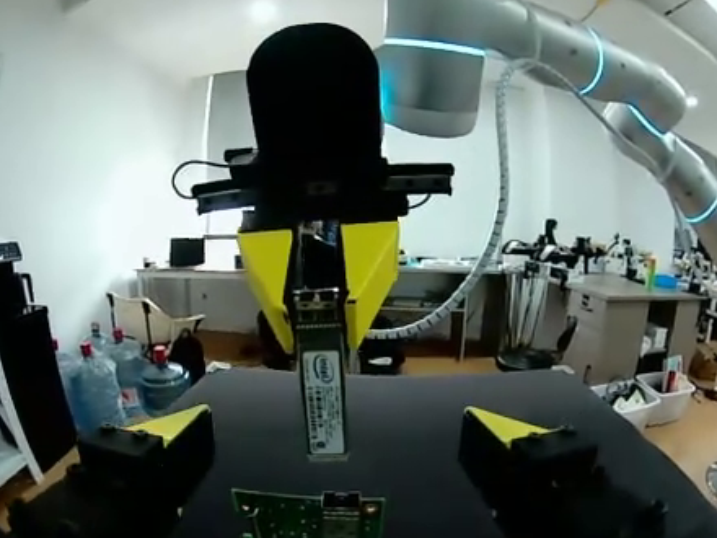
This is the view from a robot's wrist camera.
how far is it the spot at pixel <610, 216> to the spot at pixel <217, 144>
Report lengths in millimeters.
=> 3804 mm.
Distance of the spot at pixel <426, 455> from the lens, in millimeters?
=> 353 mm.
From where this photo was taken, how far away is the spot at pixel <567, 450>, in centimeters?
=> 6.3 cm.
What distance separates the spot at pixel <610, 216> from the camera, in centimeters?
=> 263.0 cm.
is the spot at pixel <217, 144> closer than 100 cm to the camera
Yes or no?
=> No.
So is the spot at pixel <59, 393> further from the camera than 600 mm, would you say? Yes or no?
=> Yes.
